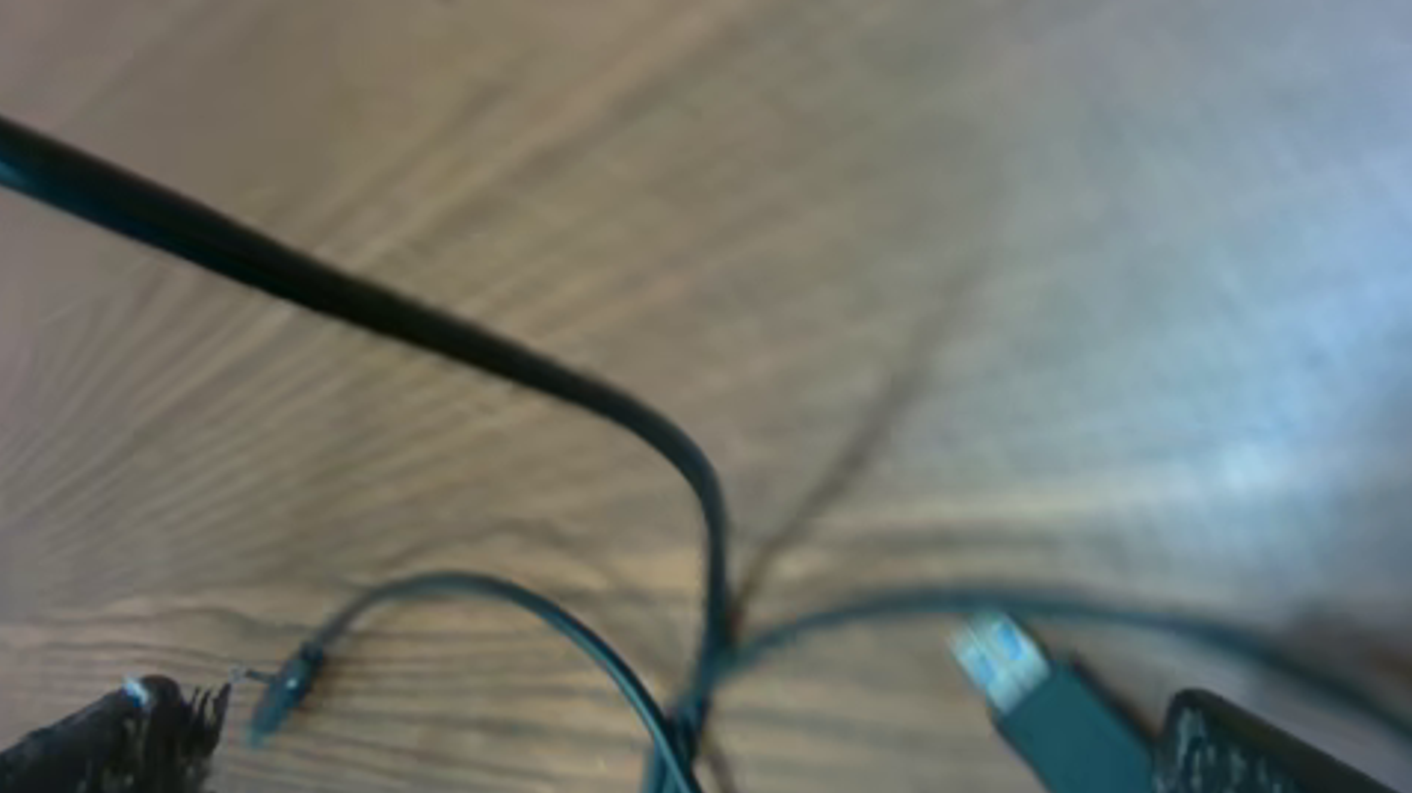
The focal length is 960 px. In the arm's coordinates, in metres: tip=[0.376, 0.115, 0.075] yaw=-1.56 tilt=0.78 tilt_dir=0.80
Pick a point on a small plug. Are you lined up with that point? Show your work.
Small plug: pixel (282, 693)
Where the gripper would land if lowered vertically: (982, 623)
Error right in the image ≈ -0.213 m
Error up in the image ≈ -0.042 m
Image right, in the arm's axes = (cos(yaw), sin(yaw)) = (cos(-1.56), sin(-1.56)) = (0.011, -1.000)
Image up, in the arm's axes = (-sin(yaw), cos(yaw)) = (1.000, 0.011)
Move = error right · image right + error up · image up = -0.213 · (0.011, -1.000) + (-0.042) · (1.000, 0.011) = (-0.044, 0.213) m
Target = tip + move = (0.376, 0.115) + (-0.044, 0.213) = (0.332, 0.328) m
Length of the move = √((-0.044)² + 0.213²) = 0.217 m
Lined up (within 0.02 m)? 0.217 ≥ 0.02, so no
